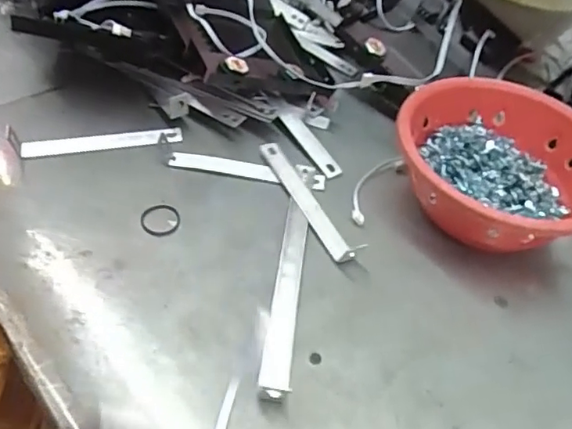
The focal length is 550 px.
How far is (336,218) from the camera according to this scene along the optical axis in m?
0.478

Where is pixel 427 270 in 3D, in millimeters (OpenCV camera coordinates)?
(114, 45, 449)

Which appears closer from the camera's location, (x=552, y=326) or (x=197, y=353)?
(x=197, y=353)

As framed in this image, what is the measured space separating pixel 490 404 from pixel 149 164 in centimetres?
33.8

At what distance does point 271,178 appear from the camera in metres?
0.506

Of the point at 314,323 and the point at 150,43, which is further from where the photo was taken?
the point at 150,43

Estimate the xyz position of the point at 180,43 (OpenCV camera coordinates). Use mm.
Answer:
(-102, -164, 525)

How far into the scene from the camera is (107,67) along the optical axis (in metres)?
0.594

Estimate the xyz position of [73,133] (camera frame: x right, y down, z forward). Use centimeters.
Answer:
(-19.9, -7.6, 51.5)

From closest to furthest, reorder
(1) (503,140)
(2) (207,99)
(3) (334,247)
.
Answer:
(3) (334,247) < (1) (503,140) < (2) (207,99)

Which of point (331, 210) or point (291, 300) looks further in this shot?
point (331, 210)

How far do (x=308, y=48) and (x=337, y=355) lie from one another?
1.351ft

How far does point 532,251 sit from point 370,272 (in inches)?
5.77

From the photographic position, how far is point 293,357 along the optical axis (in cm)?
38.7

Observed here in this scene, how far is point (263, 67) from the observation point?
0.562 m

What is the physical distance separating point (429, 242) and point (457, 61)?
0.887 feet

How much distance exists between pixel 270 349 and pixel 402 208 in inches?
7.49

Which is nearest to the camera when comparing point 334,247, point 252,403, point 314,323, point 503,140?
point 252,403

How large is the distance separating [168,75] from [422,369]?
0.377 meters

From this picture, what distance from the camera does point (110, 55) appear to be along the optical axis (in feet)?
1.913

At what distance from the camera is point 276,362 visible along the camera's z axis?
37.8 centimetres

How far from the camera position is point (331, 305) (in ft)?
1.372

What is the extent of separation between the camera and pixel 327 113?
577mm
